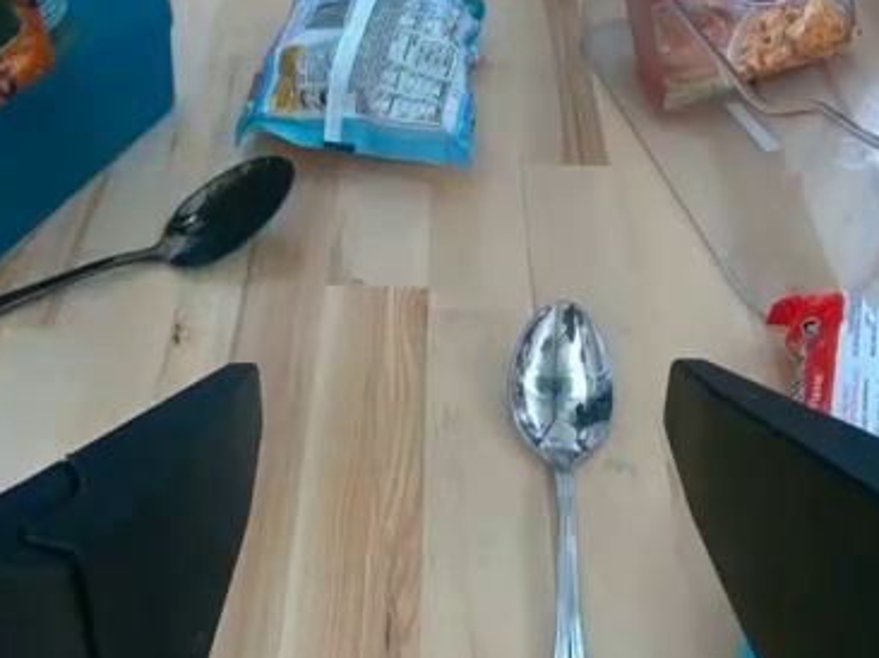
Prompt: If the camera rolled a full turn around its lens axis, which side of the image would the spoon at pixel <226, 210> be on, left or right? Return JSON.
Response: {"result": "left"}

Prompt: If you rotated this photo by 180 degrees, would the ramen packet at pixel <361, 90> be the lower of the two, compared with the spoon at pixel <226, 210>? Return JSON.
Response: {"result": "yes"}

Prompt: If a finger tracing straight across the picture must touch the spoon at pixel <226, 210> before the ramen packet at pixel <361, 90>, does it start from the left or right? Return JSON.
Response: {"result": "left"}

